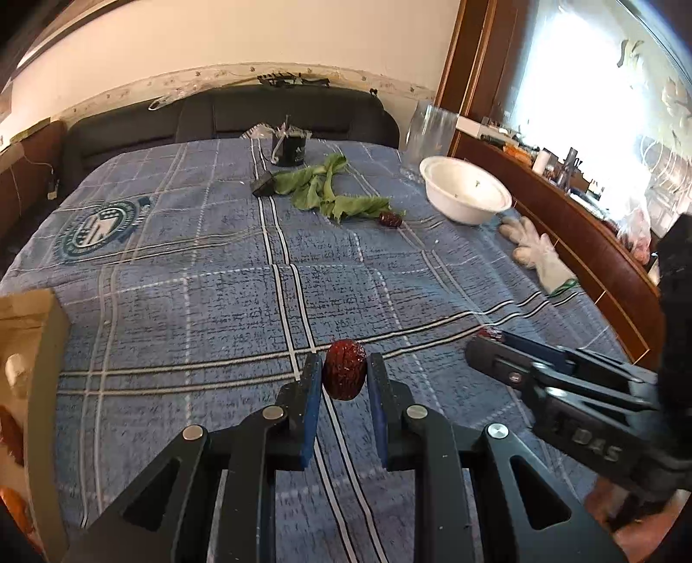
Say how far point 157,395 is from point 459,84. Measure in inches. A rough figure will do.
59

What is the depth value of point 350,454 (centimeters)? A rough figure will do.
13

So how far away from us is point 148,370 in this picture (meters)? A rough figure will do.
0.14

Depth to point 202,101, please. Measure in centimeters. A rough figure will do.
84

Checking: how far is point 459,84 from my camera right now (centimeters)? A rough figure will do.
92

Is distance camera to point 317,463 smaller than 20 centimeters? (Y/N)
Y

